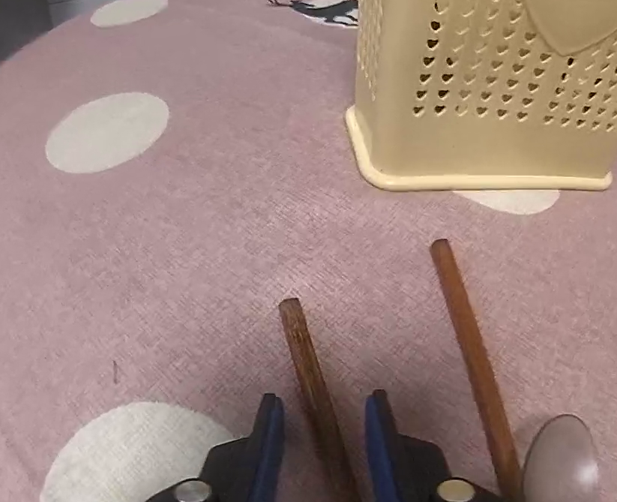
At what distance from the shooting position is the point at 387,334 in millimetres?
145

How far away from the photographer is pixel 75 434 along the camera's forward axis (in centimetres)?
12.0

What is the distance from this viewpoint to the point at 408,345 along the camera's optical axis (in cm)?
14.2

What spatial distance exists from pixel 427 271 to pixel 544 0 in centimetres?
10.6

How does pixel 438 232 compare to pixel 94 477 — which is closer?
pixel 94 477

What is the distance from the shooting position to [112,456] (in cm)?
11.7

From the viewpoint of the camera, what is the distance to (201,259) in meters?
0.16

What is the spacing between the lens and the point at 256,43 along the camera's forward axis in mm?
278

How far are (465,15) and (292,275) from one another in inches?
4.17

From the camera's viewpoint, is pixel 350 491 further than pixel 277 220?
No

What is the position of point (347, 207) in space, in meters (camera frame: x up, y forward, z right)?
(0.017, 0.180, 0.015)

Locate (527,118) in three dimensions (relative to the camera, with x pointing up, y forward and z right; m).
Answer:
(0.055, 0.164, 0.086)

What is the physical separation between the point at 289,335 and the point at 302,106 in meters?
0.13

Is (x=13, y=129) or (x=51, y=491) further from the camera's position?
(x=13, y=129)

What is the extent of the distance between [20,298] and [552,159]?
22.8cm

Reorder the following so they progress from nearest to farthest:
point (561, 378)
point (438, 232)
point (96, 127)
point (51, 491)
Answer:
point (51, 491) < point (561, 378) < point (438, 232) < point (96, 127)

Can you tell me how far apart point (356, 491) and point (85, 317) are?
4.21 inches

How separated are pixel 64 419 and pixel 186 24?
0.938 feet

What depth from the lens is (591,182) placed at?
7.57 inches

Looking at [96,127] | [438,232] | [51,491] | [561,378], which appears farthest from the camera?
[96,127]

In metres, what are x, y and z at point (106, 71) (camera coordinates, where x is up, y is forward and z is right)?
(0.118, 0.262, -0.131)

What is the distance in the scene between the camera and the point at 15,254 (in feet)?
0.54

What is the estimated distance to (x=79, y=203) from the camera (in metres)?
0.18
